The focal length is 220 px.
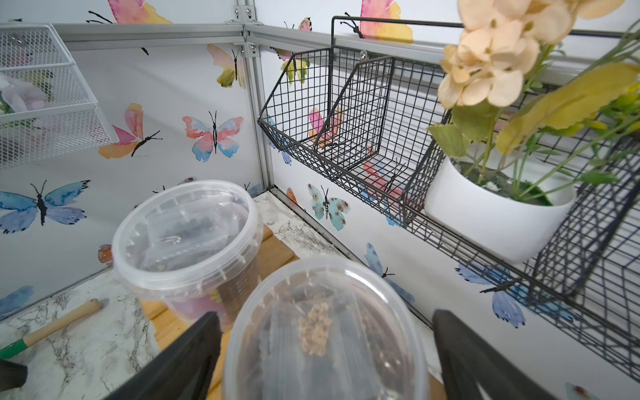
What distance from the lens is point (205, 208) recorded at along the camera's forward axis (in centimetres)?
12.7

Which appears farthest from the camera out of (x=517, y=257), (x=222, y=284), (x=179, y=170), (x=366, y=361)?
(x=179, y=170)

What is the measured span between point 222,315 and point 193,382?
0.156 ft

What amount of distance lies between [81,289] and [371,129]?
2.041ft

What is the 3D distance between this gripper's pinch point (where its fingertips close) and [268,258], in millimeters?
95

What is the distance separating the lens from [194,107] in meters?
0.519

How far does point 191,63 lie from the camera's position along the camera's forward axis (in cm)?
47.7

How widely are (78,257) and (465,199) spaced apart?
0.730 metres

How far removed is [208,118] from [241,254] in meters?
0.544

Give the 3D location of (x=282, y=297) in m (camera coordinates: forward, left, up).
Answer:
(0.087, 0.015, -0.036)

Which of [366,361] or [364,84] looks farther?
[364,84]

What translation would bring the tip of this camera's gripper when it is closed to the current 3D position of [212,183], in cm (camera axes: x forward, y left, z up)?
(4.3, 6.8, 5.9)

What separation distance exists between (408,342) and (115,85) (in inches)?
23.11

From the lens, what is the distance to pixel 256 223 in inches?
4.70

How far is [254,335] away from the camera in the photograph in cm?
7.7

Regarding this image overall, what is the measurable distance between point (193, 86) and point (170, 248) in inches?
20.33

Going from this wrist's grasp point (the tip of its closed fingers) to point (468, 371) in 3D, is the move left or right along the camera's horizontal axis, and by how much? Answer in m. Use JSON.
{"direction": "right", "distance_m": 0.050}

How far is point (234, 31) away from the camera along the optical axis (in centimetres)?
48.2

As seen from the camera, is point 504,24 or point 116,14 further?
point 116,14

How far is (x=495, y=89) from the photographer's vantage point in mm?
122

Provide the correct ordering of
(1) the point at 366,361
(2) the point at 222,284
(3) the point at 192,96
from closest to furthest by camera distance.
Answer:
(1) the point at 366,361, (2) the point at 222,284, (3) the point at 192,96

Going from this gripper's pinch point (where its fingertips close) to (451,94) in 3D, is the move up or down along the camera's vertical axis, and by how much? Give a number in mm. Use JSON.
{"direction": "up", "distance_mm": 108}

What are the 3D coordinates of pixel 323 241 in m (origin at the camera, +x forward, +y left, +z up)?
(0.560, -0.005, -0.101)

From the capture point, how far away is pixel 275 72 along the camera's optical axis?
0.518 meters

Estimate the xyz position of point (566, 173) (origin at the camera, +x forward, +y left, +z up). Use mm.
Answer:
(164, -181, 17)

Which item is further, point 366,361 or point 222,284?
point 222,284

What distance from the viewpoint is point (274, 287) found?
0.089m
